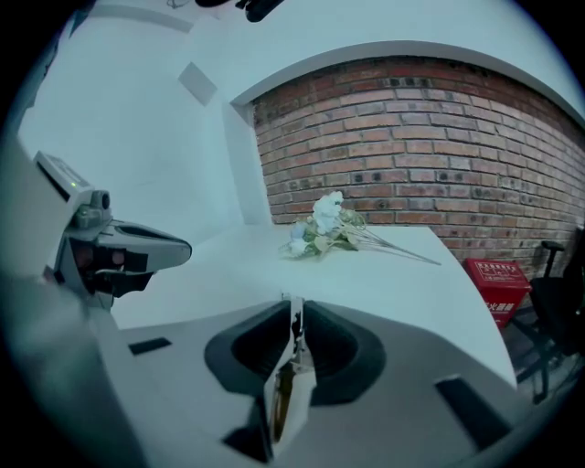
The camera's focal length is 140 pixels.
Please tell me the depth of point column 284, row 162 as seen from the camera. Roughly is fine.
I'd say 68 cm.

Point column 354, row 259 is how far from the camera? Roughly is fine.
Close to 26 cm.

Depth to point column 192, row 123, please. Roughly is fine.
Somewhere near 50 cm.

